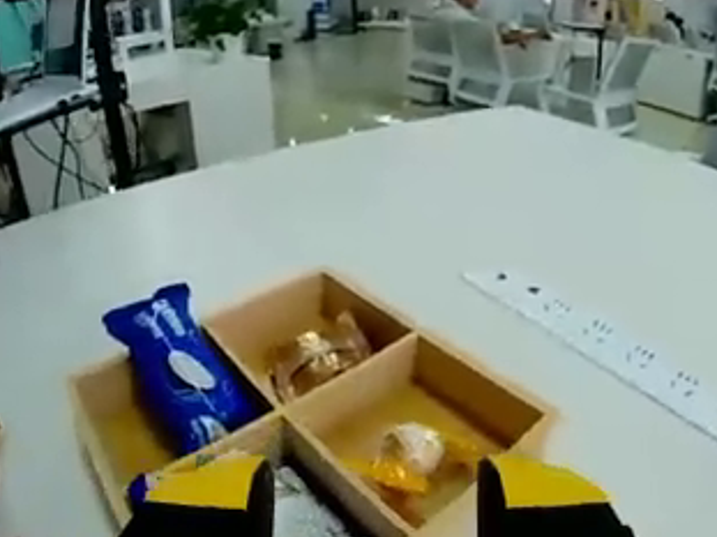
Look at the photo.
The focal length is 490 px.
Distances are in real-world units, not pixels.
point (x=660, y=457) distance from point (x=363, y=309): 218 millimeters
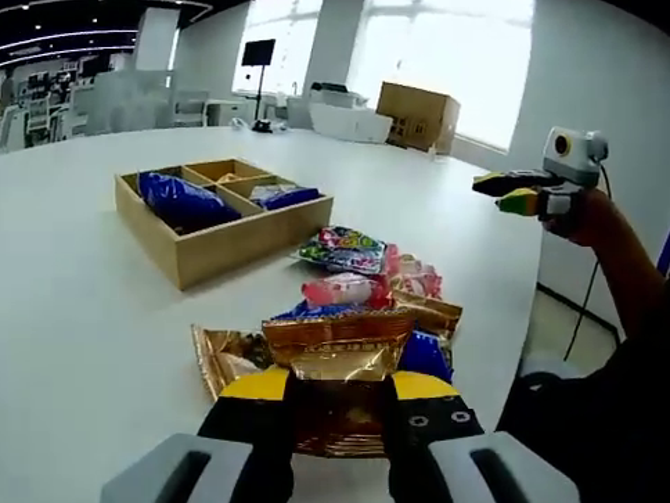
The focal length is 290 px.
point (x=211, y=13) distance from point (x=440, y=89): 4840 millimeters
